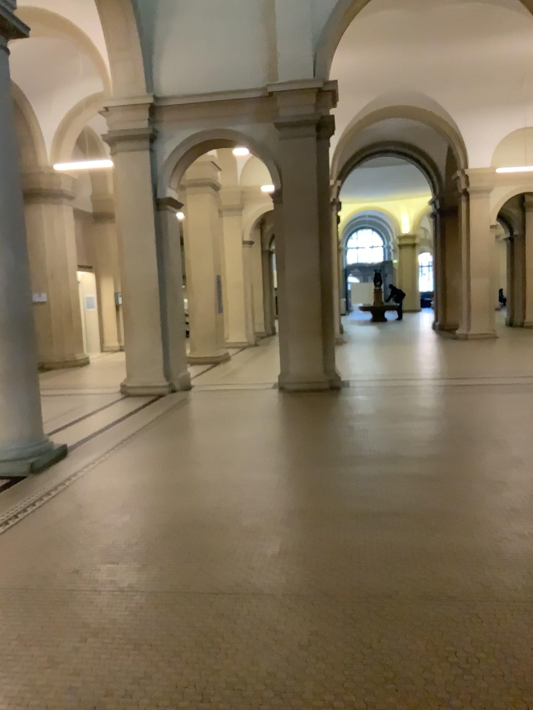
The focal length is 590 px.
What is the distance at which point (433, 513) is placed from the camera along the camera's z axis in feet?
13.3

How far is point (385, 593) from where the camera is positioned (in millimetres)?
3014

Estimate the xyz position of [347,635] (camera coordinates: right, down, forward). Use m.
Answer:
(0.37, 1.30, 2.67)

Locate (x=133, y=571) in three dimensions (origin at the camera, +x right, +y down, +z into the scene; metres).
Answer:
(-0.75, 1.27, 3.36)

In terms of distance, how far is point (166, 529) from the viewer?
392cm

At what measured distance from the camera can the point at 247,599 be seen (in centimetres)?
302

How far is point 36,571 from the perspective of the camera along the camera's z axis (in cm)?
341

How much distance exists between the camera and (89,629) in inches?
110

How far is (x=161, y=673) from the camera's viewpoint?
2.46 m

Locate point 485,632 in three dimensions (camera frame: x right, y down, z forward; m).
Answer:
(0.99, 1.28, 2.66)

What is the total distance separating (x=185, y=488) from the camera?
471 cm

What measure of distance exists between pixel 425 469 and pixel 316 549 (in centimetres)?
173

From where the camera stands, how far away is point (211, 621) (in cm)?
283

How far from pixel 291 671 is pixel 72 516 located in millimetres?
2331
